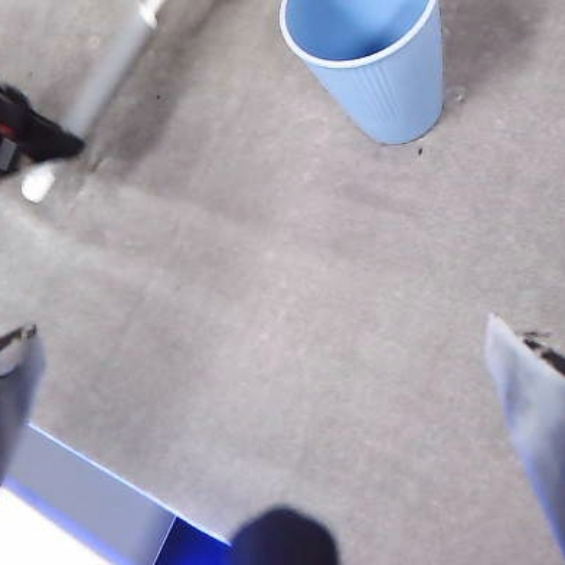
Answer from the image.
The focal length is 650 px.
Prompt: Camera distance of the cup (centimetres)? Number only.
Response: 39.9

Prompt: Is the cup on the gripper's right or left side?
Response: right

Prompt: How close are the fingertips to the brush, distance-wise (centimetres)? Number only.
Response: 42.3

Prompt: by how far is the cup above or below the gripper axis in the wrist cam image
Use centimetres. Number only. Positive means down.
Response: -3.2

